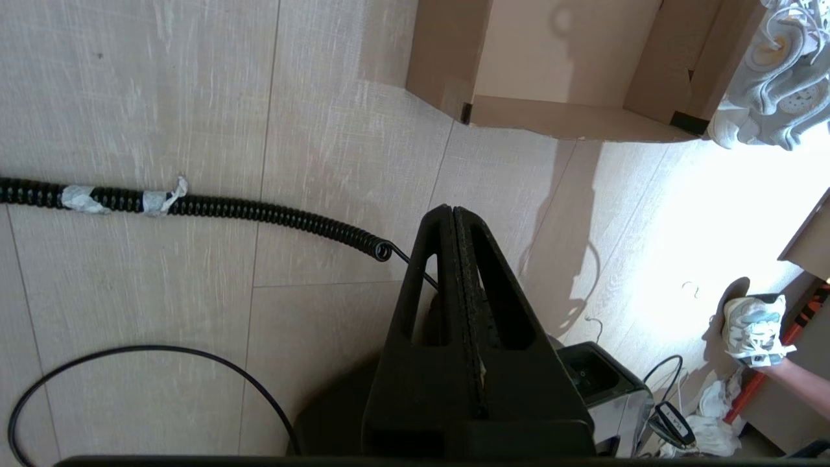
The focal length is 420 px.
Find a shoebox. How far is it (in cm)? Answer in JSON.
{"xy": [566, 69], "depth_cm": 51.2}
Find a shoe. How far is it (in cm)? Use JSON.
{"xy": [753, 313], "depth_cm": 100.8}
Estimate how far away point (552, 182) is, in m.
0.605
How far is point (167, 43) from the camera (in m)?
0.352
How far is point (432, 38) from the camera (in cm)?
38.7
